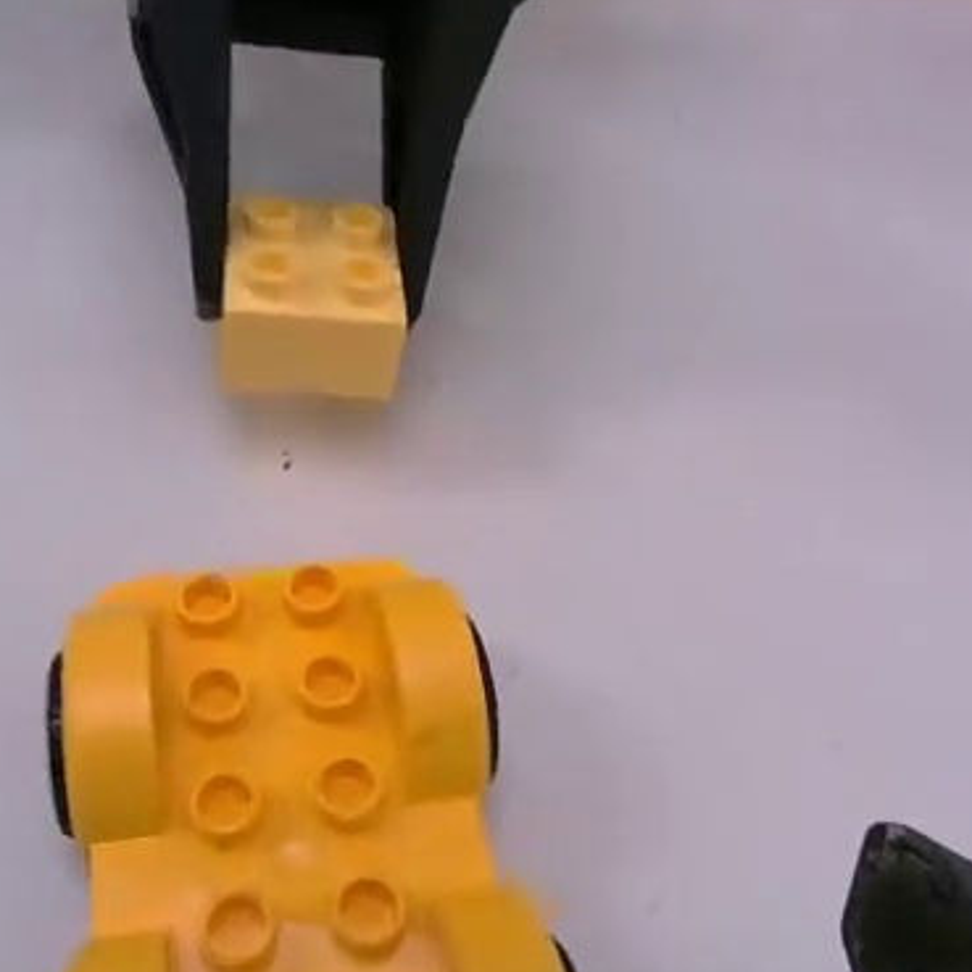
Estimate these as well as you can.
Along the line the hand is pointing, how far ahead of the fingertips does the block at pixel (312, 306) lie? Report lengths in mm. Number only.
106
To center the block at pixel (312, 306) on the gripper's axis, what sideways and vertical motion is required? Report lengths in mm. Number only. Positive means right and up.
-6, 26
